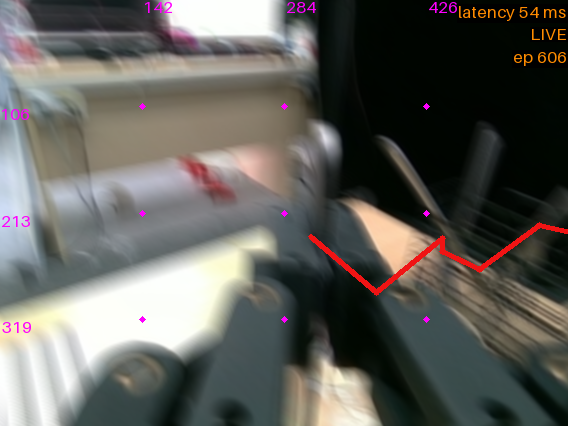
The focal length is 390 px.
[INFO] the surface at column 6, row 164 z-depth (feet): 8.0
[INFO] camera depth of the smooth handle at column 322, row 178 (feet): 0.3
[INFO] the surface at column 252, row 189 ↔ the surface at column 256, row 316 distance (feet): 7.3
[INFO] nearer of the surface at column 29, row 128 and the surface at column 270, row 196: surface at column 29, row 128
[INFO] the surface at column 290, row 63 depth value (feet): 6.0
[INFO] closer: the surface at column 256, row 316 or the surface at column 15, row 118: surface at column 256, row 316
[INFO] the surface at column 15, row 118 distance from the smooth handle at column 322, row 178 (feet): 5.1
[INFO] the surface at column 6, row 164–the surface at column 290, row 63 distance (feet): 6.4
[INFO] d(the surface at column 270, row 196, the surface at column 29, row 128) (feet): 4.1
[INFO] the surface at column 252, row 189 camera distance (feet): 7.5
